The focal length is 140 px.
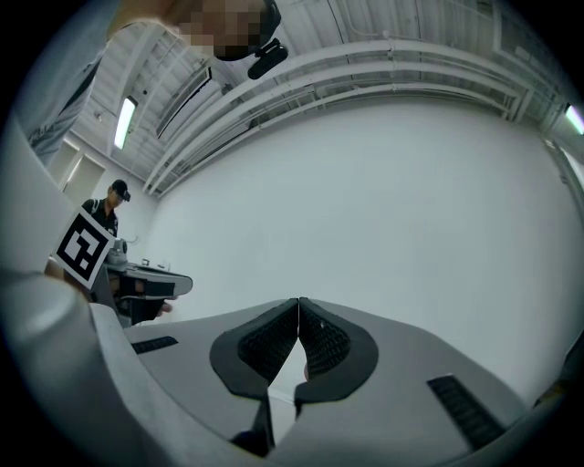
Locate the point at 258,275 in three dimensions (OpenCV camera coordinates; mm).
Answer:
(-186, 218, 662)

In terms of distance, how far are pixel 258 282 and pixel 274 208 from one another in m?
0.412

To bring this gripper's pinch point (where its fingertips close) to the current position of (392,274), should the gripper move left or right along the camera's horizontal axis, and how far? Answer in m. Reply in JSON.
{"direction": "right", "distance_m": 0.361}

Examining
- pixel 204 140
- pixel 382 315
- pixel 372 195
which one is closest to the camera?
pixel 382 315

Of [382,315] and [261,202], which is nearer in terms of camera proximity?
[382,315]

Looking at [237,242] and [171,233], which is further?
[171,233]

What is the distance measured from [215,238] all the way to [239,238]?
0.254 metres

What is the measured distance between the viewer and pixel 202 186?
1.360 meters

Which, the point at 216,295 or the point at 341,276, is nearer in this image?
the point at 341,276

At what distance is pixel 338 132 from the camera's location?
2.686ft

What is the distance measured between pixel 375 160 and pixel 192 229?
152.9 centimetres

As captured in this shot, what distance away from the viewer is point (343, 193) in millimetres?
636

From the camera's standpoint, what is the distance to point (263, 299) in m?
0.605

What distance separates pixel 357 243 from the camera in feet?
1.740

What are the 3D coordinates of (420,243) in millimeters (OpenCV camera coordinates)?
(475, 44, 422)

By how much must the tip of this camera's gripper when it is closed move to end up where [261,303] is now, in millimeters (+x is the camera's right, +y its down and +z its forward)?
(-156, 283, 495)

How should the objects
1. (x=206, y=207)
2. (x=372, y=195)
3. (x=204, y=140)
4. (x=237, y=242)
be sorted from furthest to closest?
1. (x=204, y=140)
2. (x=206, y=207)
3. (x=237, y=242)
4. (x=372, y=195)

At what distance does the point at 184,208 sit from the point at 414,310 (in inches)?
82.50

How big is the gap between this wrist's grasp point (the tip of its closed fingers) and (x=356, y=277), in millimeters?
462

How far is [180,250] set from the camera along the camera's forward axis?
1099mm

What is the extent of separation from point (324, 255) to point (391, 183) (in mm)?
463

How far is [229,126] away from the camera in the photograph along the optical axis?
3.825 ft

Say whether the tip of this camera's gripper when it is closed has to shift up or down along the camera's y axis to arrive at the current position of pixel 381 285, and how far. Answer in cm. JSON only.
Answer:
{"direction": "down", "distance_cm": 13.8}

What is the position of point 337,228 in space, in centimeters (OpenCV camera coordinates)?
(18.0, -1.7, 58.7)

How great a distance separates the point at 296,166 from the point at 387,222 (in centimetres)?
63.5

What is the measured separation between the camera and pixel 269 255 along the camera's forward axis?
67.8 centimetres

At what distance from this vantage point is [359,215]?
0.568m
